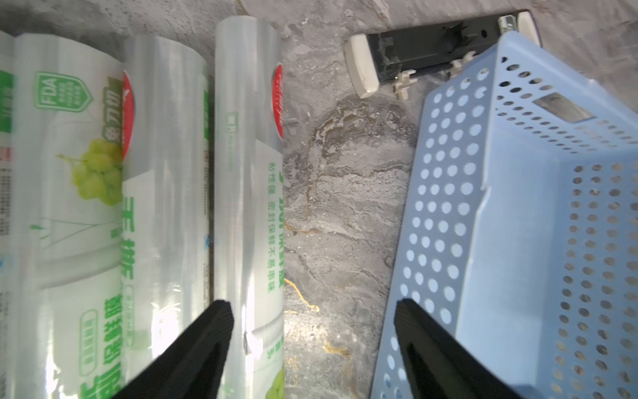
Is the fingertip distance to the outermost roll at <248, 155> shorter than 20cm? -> yes
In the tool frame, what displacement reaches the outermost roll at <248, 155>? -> left 4.3cm, up 4.1cm and forward 7.5cm
